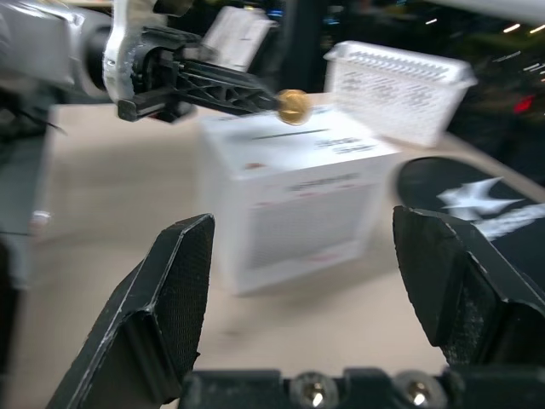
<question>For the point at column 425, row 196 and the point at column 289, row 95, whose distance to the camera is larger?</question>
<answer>the point at column 425, row 196</answer>
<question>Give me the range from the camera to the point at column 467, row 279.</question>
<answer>6.7 cm</answer>
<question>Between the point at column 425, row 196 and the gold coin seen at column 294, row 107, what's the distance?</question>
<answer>29.9 cm</answer>
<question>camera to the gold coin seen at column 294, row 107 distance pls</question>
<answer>25.8 cm</answer>
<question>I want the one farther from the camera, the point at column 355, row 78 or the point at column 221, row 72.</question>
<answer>the point at column 355, row 78</answer>
